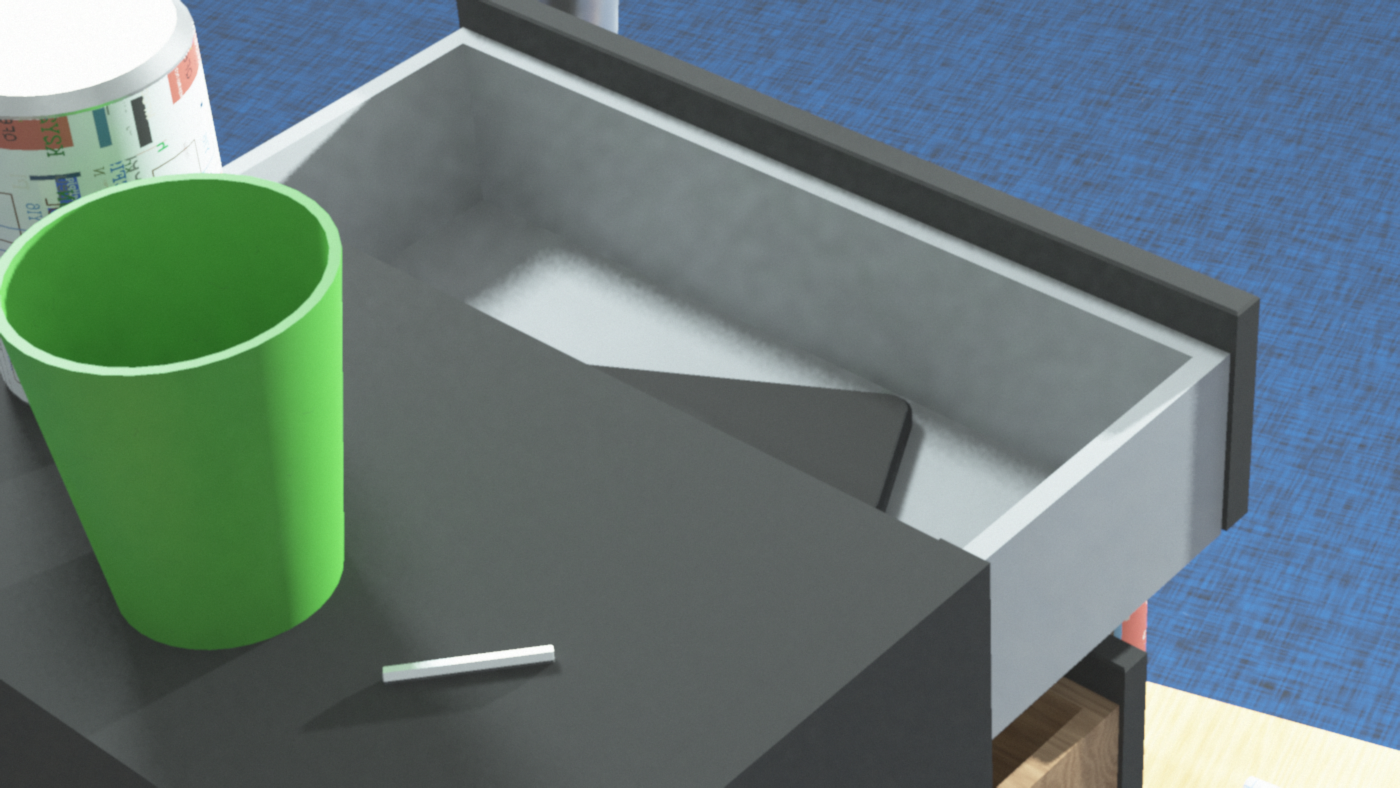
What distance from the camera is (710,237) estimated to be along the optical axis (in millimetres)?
1042

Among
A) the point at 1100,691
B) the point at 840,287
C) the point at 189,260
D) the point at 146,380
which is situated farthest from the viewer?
the point at 840,287

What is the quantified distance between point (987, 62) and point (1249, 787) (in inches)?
82.34

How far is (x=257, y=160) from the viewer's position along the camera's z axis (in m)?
1.031

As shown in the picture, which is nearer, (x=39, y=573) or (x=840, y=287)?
(x=39, y=573)

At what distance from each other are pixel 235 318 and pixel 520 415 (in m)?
0.095

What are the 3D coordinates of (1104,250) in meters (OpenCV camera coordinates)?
(0.126, -0.045, 0.927)

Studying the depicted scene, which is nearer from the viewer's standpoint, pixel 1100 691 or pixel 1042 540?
pixel 1042 540

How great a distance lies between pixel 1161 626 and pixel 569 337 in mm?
1592

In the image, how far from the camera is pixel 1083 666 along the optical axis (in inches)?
37.11

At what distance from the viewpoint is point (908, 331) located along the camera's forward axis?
993 millimetres

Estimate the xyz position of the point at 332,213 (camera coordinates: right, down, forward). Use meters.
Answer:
(-0.131, -0.064, 1.067)

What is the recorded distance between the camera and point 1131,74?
3283mm

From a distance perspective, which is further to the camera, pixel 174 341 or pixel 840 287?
pixel 840 287

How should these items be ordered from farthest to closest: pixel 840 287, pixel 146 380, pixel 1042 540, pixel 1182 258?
pixel 1182 258 > pixel 840 287 > pixel 1042 540 > pixel 146 380

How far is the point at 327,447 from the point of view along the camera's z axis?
2.491 feet

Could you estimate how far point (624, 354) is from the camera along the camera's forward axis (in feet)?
3.420

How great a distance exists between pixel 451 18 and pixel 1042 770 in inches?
104.30

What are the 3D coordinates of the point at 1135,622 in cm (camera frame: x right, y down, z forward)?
(18.4, 9.7, 126.4)

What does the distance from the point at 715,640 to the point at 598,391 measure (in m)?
0.114

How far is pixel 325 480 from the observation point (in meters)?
0.764

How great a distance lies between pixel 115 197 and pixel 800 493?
19.9 cm

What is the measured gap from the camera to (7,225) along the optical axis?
0.817 m
